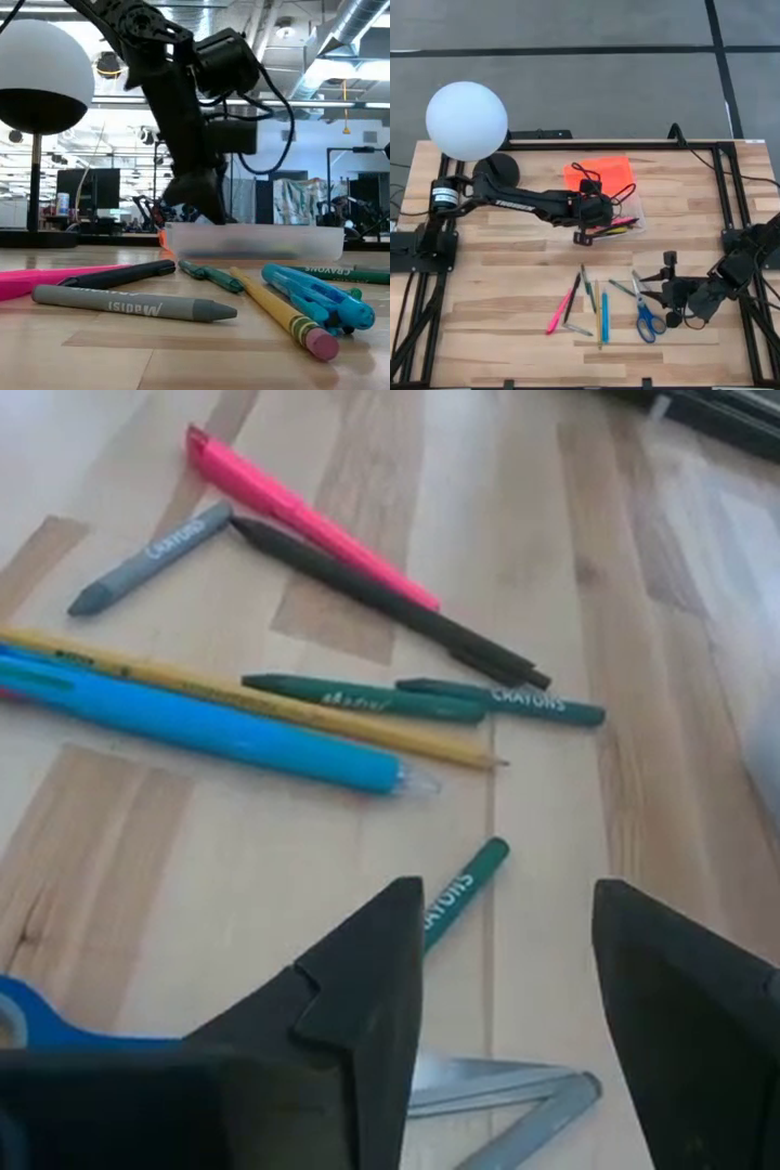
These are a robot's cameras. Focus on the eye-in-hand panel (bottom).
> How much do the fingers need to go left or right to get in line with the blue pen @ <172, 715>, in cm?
left 9.1
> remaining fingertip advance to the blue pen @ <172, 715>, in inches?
4.2
